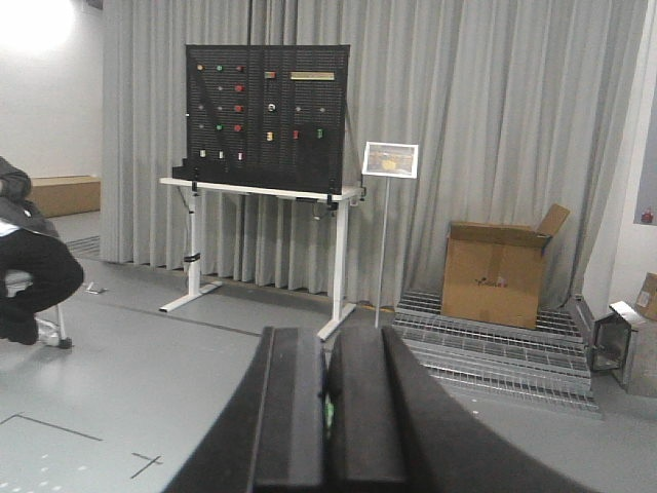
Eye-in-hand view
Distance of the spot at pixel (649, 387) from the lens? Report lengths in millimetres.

approximately 2448mm

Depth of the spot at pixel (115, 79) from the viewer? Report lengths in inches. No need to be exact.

approximately 155in

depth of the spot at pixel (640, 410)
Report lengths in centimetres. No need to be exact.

approximately 232cm

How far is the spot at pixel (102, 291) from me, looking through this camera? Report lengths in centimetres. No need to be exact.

approximately 351cm

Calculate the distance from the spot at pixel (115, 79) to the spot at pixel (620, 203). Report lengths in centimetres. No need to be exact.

approximately 358cm

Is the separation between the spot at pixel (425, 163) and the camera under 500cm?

yes

